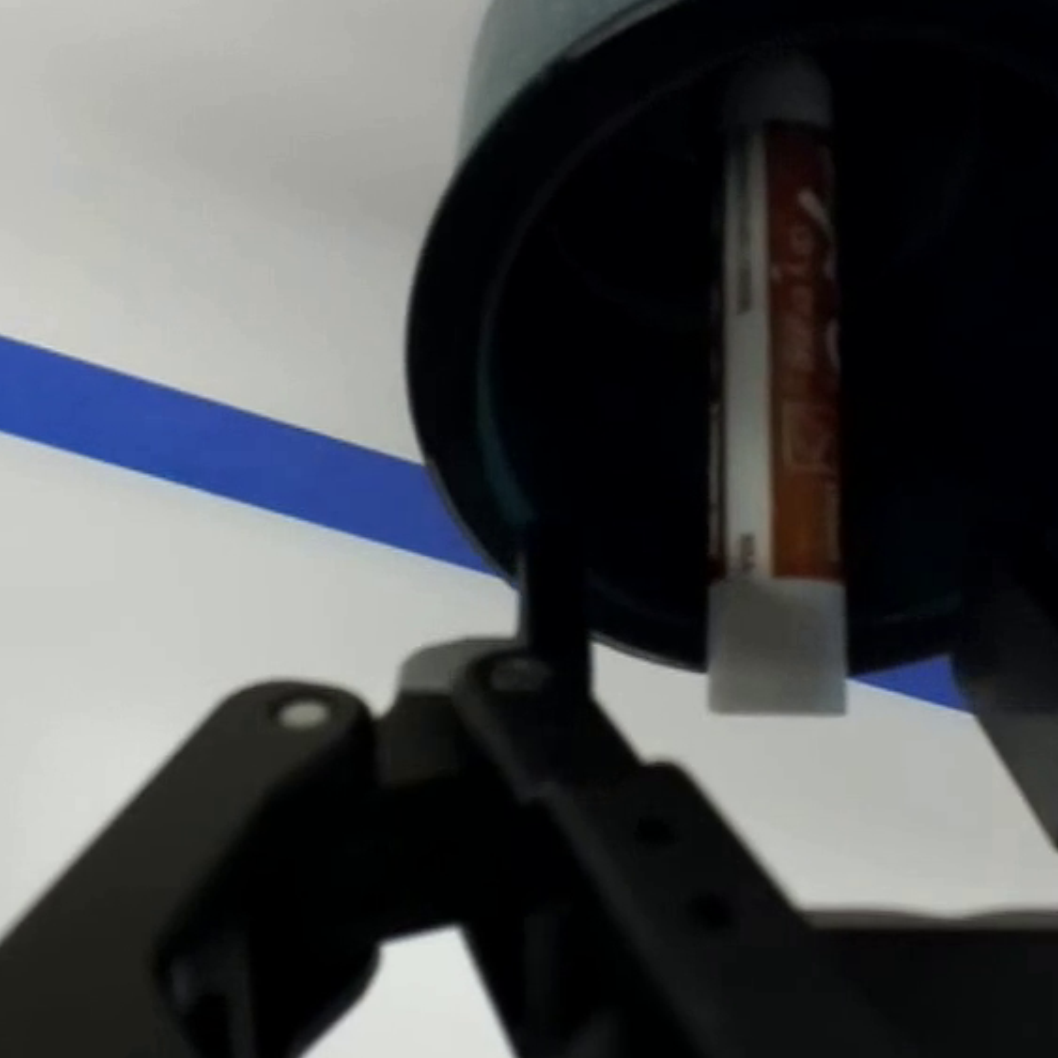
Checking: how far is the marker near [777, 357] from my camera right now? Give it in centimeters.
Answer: 18.7 centimeters
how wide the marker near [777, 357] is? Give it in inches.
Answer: 0.6 inches
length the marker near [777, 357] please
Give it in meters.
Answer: 0.089 meters
